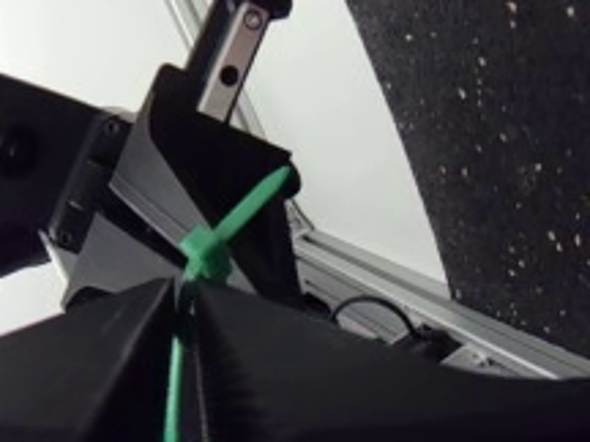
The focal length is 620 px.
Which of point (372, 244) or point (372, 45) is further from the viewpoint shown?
point (372, 244)

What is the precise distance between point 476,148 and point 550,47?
0.369ft

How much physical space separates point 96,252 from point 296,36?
0.449 meters

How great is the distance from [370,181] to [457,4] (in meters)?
0.271

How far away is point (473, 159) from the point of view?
404 mm

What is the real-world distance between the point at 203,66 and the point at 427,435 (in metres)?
0.171

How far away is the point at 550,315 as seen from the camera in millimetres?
408

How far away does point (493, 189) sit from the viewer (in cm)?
40.0

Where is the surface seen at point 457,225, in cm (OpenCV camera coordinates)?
(12.4, 0.5, 46.5)

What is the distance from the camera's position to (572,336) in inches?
15.54

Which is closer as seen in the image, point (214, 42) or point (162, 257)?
point (162, 257)

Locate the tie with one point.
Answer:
[225,236]

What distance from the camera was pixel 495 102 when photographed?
0.353 meters

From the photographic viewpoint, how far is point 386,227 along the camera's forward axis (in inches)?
24.06

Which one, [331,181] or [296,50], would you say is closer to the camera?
[296,50]

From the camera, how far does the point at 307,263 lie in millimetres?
780

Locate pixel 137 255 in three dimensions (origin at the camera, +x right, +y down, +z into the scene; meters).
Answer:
(-0.040, 0.009, 0.155)

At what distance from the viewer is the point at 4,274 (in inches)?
10.45
